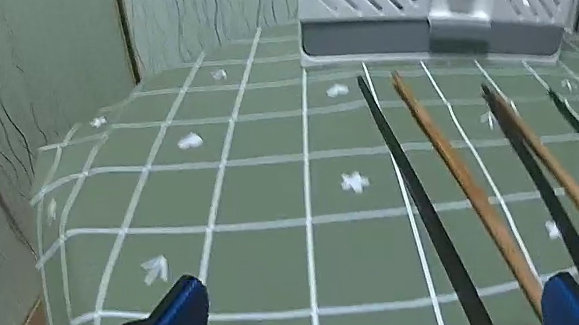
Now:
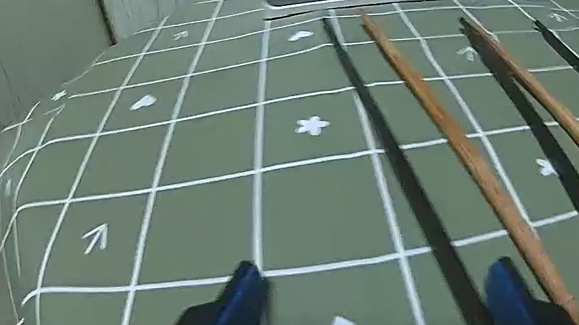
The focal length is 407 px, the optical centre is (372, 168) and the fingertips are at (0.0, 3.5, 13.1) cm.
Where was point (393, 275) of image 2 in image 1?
[427, 316]
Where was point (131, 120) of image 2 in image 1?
[180, 158]
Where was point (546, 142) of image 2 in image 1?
[554, 207]
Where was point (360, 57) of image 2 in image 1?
[394, 118]
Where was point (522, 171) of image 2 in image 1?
[533, 234]
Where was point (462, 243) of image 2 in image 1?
[483, 292]
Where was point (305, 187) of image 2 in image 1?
[350, 238]
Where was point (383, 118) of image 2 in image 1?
[416, 180]
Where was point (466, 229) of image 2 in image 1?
[487, 279]
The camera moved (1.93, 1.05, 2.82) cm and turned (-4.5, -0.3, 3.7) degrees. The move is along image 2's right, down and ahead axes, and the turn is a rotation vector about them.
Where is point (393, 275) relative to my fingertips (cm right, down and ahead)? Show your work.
Match in image 1: (427, 316)
Lens distortion: too large to triangulate
Depth by eye ≈ 12.9 cm
Right of the camera = (x − centre x) × depth ÷ focal length = (393 − 372) × 12.9 ÷ 407 = 0.7 cm
Down from the camera = (y − centre y) × depth ÷ focal length = (275 − 168) × 12.9 ÷ 407 = 3.4 cm
Offset = (right, down, depth) − fingertips = (0.7, 3.4, 12.9) − (0.0, 3.5, 13.1) = (0.7, -0.1, -0.2) cm
Between the fingers? yes
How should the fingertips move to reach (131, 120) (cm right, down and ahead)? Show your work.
Match in image 1: (180, 158)
Lens distortion: too large to triangulate
Depth by eye ≈ 19.9 cm
Right of the camera ≈ -13.5 cm
Down from the camera ≈ -2.7 cm
Offset = (right, down, depth) − fingertips = (-13.5, -2.7, 19.9) − (0.0, 3.5, 13.1) = (-13.5, -6.2, 6.8) cm
Between the fingers? no
